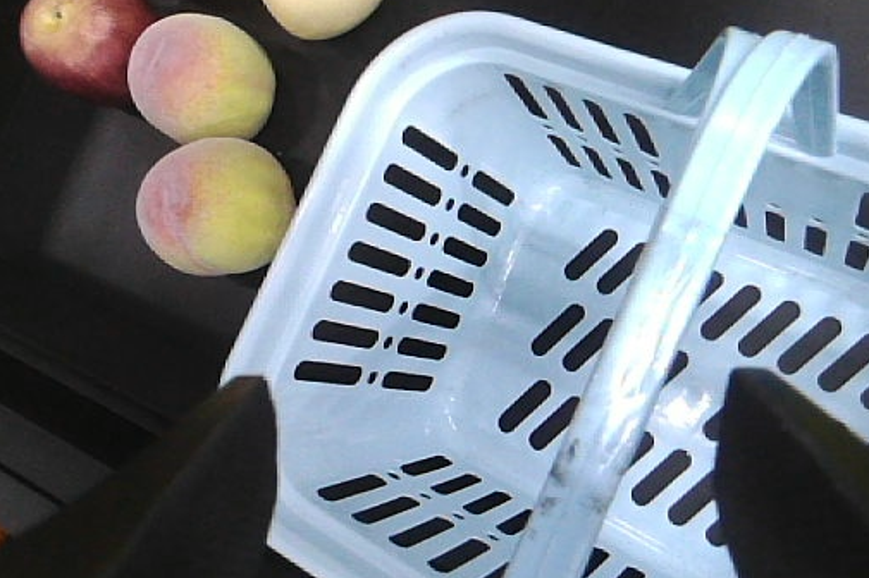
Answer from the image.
If the gripper's shell got scuffed by the handle, which side, left or right in the camera's view, would the scuff most likely be on? -> right
Which side of the gripper, left or right, faces toward the handle in the camera image? -> right
